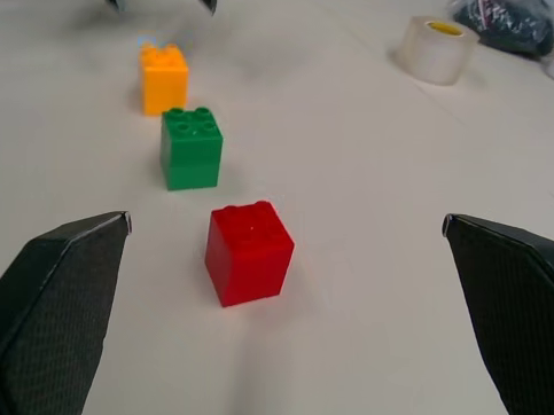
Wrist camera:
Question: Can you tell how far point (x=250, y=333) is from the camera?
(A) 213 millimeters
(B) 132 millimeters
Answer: (A)

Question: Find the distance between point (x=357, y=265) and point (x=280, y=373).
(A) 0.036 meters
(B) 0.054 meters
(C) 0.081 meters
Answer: (C)

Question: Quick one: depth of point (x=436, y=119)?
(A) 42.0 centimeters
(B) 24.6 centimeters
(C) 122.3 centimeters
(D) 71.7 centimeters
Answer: (A)

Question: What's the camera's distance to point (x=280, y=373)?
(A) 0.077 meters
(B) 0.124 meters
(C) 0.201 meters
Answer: (C)

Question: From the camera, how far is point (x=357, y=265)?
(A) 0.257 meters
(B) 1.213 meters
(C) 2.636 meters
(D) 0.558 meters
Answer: (A)

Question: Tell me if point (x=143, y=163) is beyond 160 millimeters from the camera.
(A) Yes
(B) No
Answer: (A)

